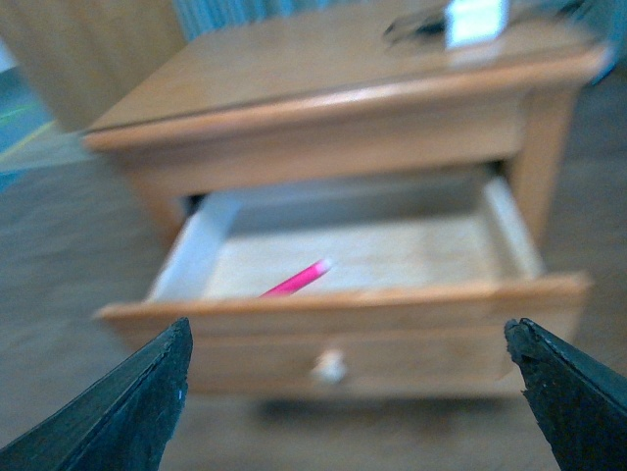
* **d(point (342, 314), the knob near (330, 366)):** 2 inches
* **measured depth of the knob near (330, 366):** 13 inches
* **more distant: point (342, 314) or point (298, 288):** Point (298, 288)
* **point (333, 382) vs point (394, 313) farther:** Point (333, 382)
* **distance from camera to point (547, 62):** 12 inches
